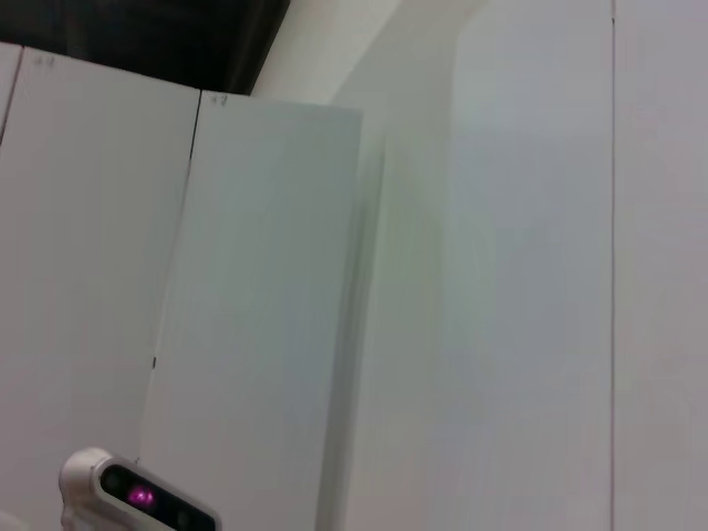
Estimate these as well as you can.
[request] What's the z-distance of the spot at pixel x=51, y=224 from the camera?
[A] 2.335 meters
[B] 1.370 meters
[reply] B
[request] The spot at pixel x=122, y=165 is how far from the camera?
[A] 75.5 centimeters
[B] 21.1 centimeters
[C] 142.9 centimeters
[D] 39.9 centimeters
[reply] C
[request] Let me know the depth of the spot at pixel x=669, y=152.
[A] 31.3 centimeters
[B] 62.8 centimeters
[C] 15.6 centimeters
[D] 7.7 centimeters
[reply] B
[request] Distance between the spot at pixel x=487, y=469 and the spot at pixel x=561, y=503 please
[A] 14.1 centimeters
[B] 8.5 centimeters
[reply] A
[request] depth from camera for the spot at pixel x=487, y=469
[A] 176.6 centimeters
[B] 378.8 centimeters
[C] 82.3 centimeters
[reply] C
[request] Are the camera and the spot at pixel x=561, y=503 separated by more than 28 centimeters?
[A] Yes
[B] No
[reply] A
